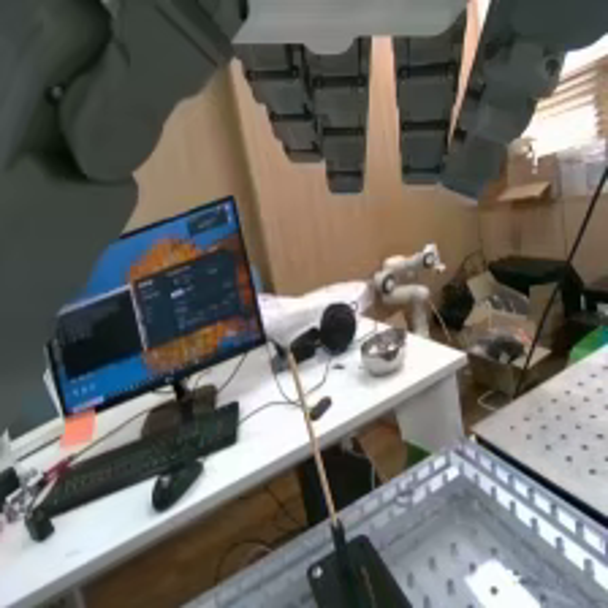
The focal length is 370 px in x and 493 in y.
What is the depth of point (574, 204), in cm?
255.6
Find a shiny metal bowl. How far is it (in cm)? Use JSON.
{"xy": [384, 354], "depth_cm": 86.9}
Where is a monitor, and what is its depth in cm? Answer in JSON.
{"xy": [169, 299], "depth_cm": 100.7}
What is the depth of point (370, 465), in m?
1.067
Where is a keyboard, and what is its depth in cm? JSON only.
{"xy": [107, 473], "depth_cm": 83.1}
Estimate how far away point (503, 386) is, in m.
2.092
